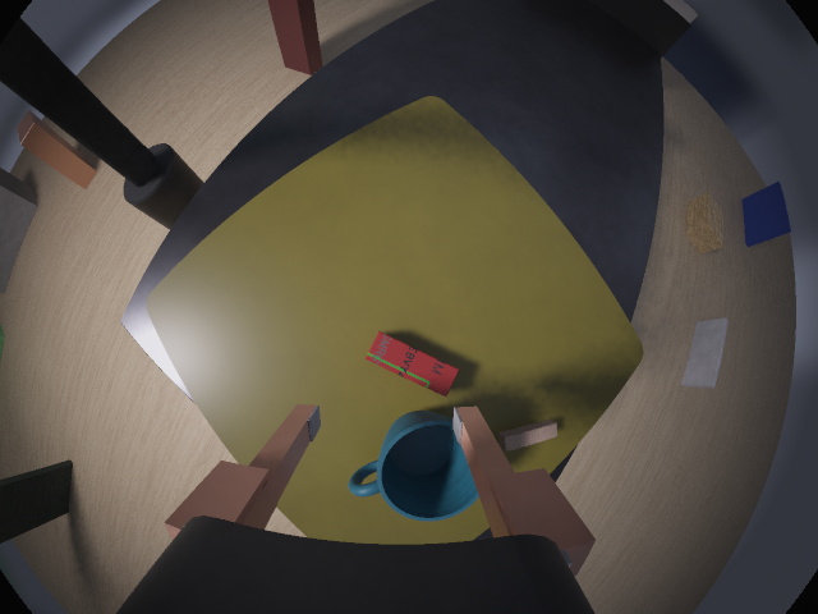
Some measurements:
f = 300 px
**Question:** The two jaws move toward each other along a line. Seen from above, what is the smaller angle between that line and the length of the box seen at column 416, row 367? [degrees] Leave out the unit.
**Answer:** 26

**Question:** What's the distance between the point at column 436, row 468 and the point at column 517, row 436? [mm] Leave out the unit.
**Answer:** 81

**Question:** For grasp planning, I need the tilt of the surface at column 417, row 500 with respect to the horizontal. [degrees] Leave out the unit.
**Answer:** 85

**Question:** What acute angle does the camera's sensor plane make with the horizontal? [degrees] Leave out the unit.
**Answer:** 10

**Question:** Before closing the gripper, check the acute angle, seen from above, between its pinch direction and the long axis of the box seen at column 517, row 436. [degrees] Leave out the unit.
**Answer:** 7

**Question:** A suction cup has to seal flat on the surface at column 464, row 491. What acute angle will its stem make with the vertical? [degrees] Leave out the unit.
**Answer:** 86

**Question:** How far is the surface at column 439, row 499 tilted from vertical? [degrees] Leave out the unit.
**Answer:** 5

